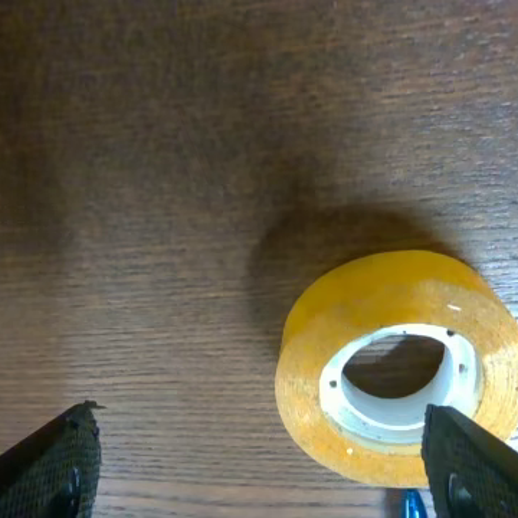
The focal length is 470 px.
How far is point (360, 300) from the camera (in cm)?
9.8
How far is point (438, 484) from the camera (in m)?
0.088
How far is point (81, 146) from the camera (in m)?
0.112
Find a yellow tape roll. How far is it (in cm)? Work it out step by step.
Pixel: (399, 292)
Edges: (289, 431), (502, 305)
Span in the image = sqrt((502 - 289)**2 + (431 - 305)**2) = 247 px
Real span ~ 5.5 cm
Depth = focal length * real span / span in the image = 470 * 5.5 / 247 = 10.5 cm
